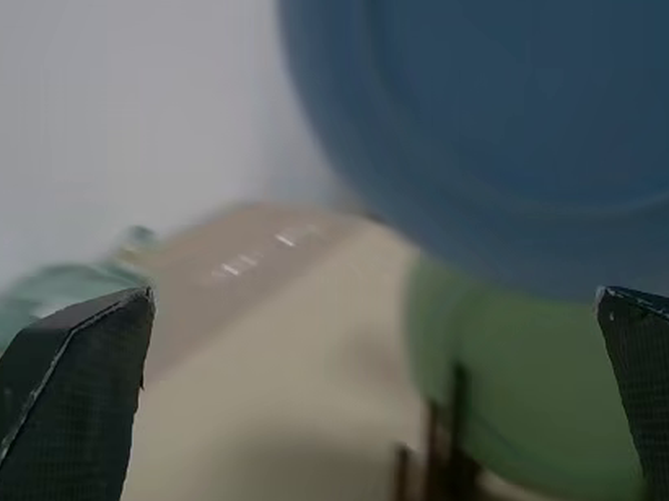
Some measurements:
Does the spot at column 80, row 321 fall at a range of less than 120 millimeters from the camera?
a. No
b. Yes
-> b. Yes
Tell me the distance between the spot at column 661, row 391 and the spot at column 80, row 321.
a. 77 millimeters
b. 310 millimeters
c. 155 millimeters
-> a. 77 millimeters
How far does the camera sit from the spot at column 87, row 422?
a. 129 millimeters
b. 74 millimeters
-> b. 74 millimeters
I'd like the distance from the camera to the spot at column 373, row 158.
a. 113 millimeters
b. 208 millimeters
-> b. 208 millimeters
